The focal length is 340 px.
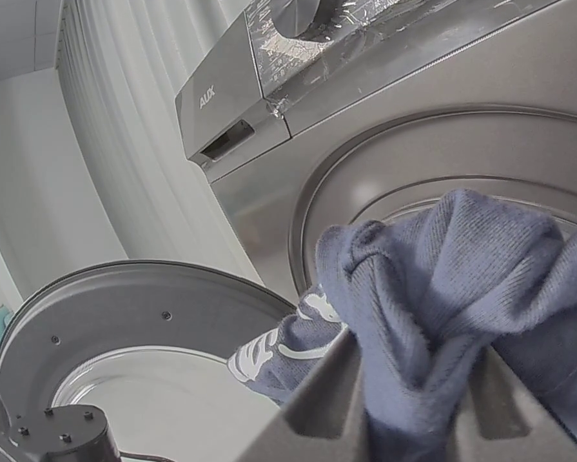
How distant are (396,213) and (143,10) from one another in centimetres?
170.9

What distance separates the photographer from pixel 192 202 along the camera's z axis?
1.78m

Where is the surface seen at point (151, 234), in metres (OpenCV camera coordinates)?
(-1.002, 0.056, 2.550)

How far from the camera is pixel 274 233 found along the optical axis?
15.39 inches

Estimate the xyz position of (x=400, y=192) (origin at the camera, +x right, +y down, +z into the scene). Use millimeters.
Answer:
(81, -27, 240)

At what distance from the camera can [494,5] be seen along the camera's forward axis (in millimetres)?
115

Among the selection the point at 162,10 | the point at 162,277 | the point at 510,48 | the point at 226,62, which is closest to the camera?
the point at 510,48

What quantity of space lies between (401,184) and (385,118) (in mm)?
54

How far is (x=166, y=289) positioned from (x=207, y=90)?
20.9 centimetres

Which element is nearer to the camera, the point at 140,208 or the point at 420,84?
the point at 420,84

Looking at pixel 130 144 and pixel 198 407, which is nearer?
pixel 198 407

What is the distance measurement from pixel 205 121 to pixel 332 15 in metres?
0.22

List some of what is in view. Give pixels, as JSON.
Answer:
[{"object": "cloth", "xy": [545, 286]}]

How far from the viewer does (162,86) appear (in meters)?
1.51

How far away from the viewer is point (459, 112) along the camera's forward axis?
0.17 meters

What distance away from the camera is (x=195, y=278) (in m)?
0.37

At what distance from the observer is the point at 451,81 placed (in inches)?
6.12

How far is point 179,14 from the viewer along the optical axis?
1.16 metres
